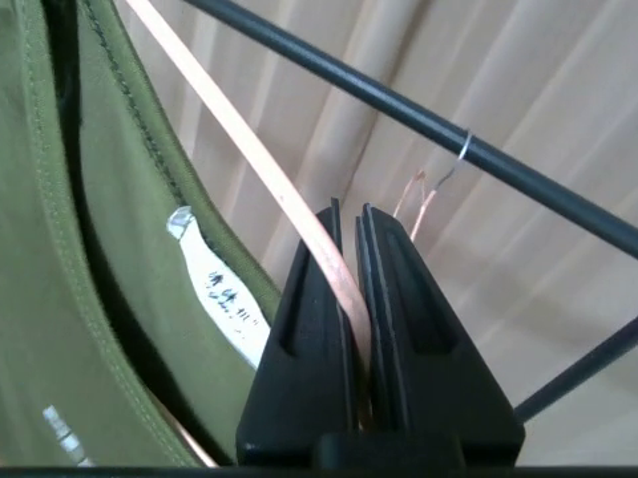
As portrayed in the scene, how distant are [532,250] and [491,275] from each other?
0.306ft

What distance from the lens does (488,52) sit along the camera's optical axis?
59.6cm

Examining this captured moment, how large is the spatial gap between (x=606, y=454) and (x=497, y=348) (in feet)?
1.105

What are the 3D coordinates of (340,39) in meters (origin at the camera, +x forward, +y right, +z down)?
(0.674, 0.035, -0.312)

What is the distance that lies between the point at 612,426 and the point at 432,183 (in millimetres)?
630

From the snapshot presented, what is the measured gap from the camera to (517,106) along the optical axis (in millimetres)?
623

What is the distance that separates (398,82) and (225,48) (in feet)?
1.089

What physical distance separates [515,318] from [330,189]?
0.439 metres

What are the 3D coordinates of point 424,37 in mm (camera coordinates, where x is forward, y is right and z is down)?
(623, 153, -291)

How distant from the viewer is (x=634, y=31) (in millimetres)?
515

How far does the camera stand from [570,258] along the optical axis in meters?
0.715

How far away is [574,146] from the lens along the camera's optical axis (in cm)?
61.9

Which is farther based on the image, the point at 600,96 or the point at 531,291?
the point at 531,291

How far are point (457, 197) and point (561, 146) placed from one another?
6.97 inches

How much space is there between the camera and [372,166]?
0.795 meters

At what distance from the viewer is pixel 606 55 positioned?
540mm

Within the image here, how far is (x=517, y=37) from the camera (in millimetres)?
570

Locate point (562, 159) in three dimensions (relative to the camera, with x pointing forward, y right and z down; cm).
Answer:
(63.7, 36.2, -11.7)

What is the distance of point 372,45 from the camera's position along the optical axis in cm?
65.8

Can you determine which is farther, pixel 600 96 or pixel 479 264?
pixel 479 264

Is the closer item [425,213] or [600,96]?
[600,96]
